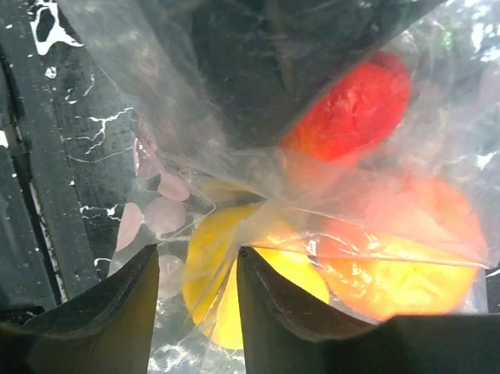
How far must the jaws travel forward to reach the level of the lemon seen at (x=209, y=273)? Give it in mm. 14
